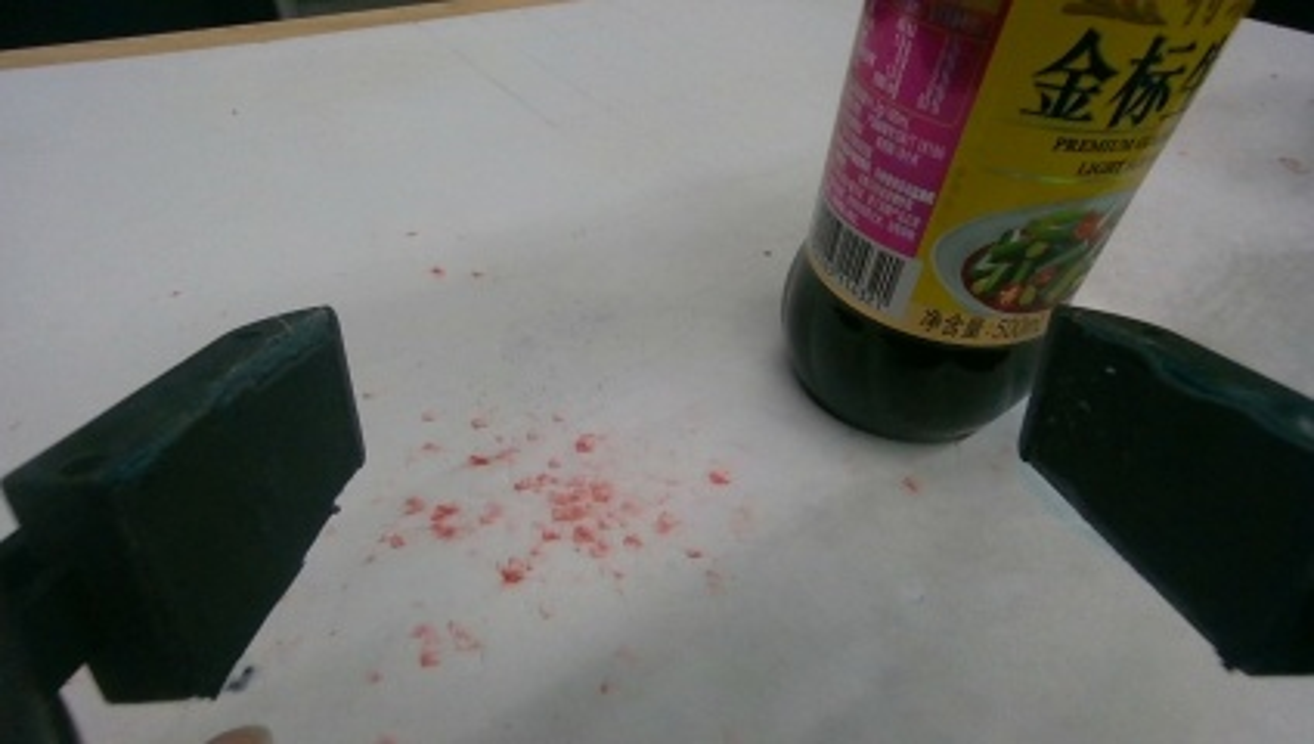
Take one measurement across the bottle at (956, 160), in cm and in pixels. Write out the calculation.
Actual size ~ 7.2 cm
Endpoints: (841, 93), (1101, 244)
Size in pixels = sqrt((1101 - 841)**2 + (244 - 93)**2) = 301 px
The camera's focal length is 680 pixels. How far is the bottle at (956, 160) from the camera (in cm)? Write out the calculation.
Distance = focal length * actual size / size in pixels = 680 * 7.2 / 301 = 16.3 cm
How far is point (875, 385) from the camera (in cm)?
18.9
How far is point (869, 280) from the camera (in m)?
0.176
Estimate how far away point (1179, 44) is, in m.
0.127
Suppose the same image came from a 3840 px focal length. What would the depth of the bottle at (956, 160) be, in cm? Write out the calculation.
Distance = focal length * actual size / size in pixels = 3840 * 7.2 / 301 = 91.9 cm
